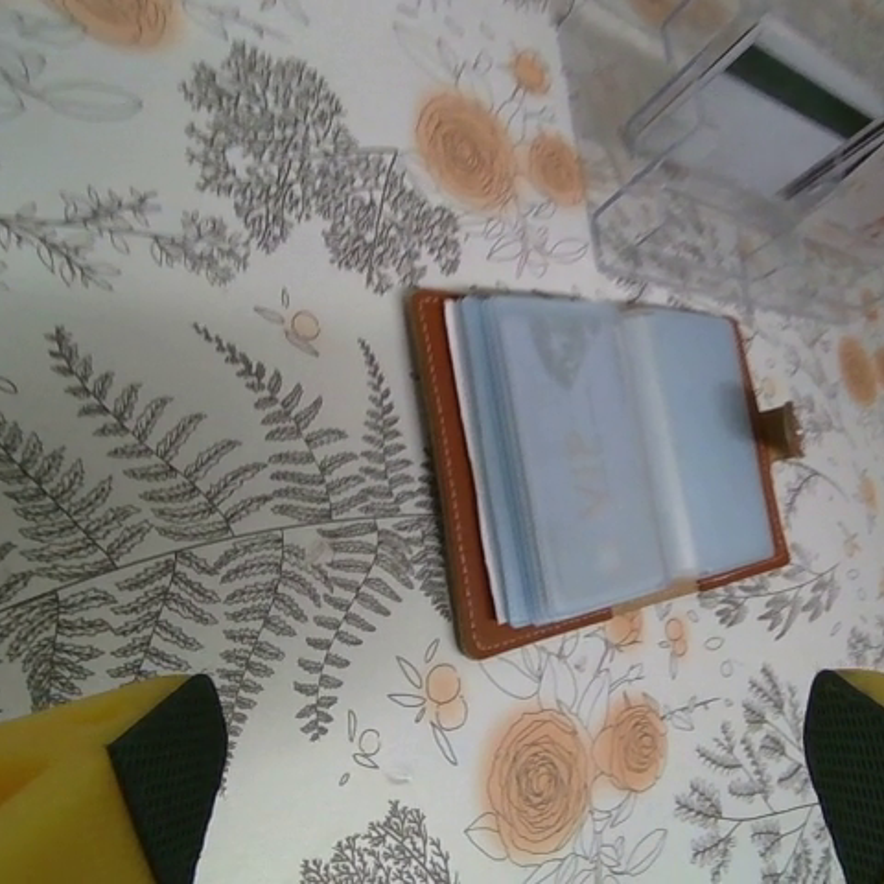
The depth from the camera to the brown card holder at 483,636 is 0.192 m.
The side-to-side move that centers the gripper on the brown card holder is 0.006 m left.
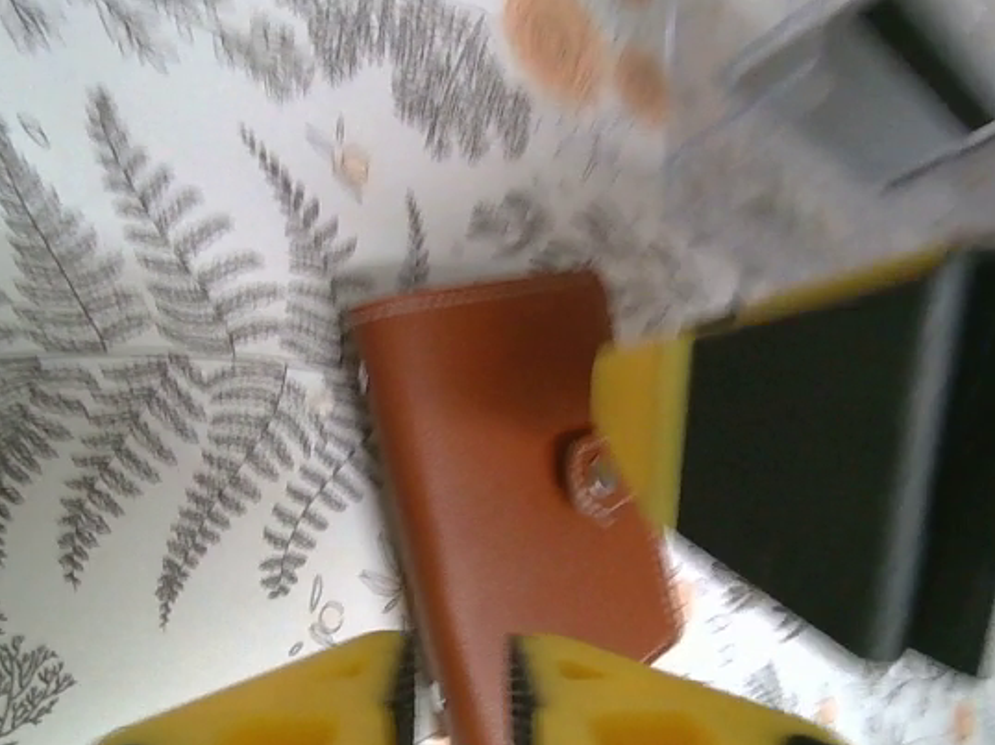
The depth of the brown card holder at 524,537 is 0.165 m.
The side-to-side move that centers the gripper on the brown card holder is 0.015 m right.
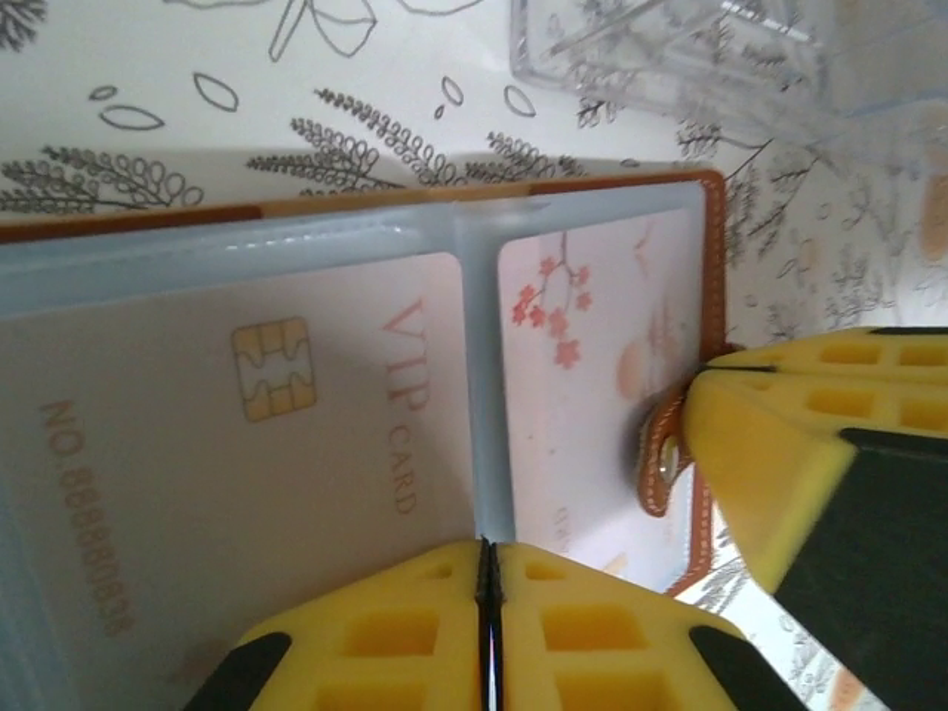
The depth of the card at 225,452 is 0.067 m.
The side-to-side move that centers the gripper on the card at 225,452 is 0.031 m left.
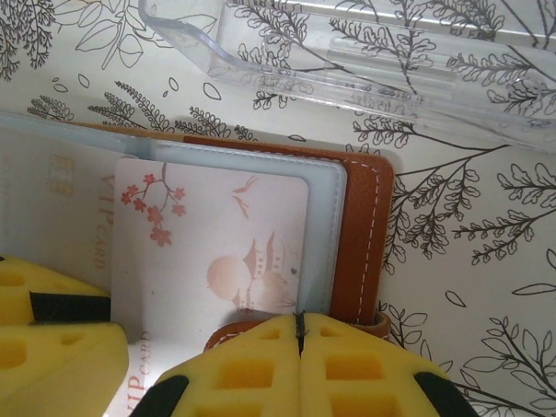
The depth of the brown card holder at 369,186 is 0.089 m.
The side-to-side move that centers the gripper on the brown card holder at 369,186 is 0.017 m right.
